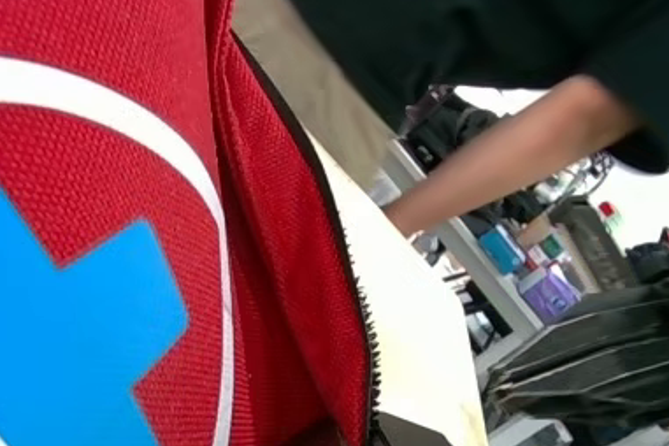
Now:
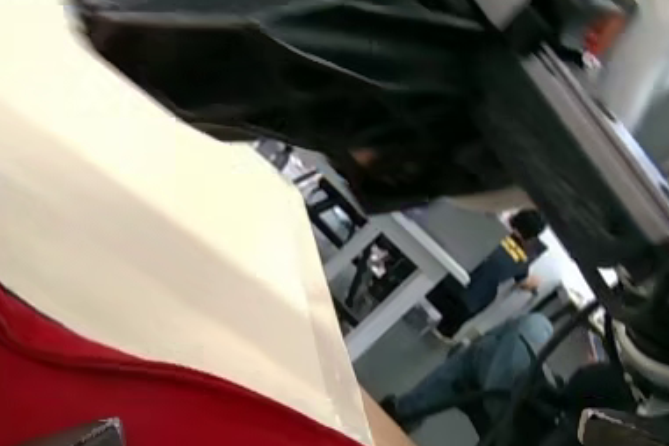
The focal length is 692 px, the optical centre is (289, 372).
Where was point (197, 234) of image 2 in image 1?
hidden
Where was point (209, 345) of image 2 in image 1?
out of view
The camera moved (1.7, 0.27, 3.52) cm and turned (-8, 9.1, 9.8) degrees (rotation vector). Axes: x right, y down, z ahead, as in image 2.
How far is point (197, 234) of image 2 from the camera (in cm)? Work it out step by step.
In image 1: hidden, so can't triangulate
Depth: about 32.8 cm
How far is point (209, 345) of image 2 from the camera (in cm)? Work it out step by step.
In image 1: out of view, so can't triangulate
Depth: about 26.6 cm
